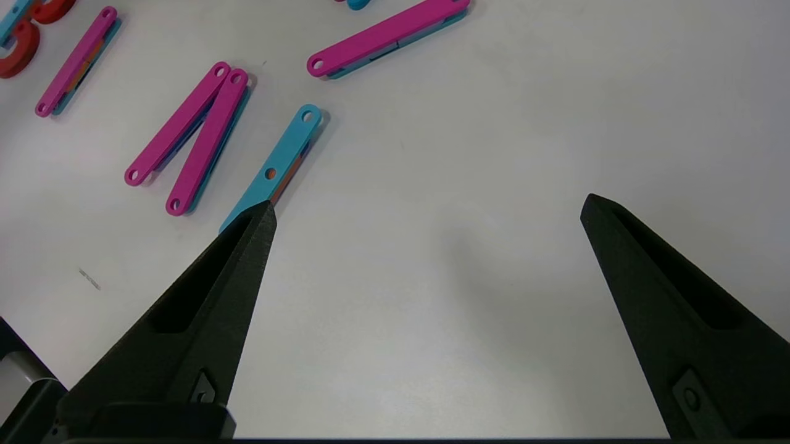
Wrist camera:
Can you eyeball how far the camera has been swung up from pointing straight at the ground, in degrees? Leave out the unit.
23
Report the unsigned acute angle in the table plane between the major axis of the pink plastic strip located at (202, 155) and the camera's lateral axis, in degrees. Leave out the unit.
67
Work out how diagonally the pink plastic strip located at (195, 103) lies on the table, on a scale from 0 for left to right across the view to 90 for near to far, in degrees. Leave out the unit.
48
